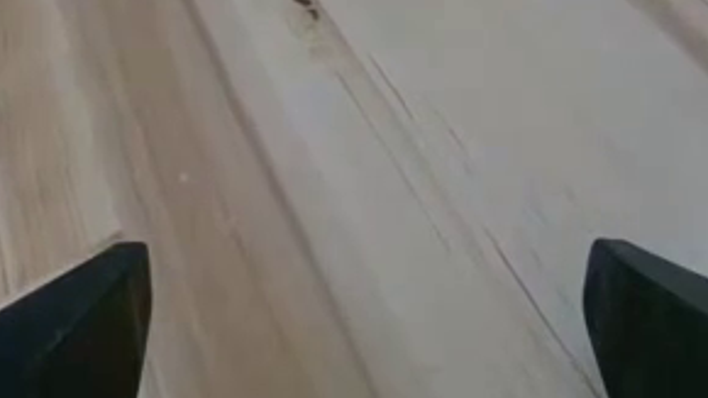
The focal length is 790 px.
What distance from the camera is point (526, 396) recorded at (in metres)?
0.130

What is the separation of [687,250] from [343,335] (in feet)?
0.192

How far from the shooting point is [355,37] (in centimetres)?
17.1

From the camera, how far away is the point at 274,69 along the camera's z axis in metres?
0.174

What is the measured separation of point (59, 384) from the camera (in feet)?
0.248

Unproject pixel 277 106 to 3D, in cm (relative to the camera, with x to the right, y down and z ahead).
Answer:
(-1.7, -2.0, 16.9)

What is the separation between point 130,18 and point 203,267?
76 mm

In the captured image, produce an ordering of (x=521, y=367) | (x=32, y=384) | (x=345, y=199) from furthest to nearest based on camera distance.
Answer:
(x=345, y=199)
(x=521, y=367)
(x=32, y=384)

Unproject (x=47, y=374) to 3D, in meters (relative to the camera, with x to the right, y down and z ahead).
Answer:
(-0.028, 0.016, 0.073)

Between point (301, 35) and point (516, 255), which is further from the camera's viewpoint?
point (301, 35)

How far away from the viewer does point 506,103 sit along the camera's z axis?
0.501 ft

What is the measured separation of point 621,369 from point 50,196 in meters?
0.131

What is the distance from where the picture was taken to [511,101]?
15.3cm

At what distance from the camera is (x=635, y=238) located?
135 mm

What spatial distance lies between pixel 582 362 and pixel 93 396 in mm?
77

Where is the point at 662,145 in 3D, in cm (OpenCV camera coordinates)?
(5.2, -0.9, 14.0)

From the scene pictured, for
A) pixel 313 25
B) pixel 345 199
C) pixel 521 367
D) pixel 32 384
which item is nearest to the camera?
pixel 32 384

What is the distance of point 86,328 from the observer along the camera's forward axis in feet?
0.267

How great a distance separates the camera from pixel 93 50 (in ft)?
0.643

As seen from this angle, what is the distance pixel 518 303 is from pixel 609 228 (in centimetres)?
2.0

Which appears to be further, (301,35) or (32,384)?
(301,35)

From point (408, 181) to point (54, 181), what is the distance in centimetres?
8.5
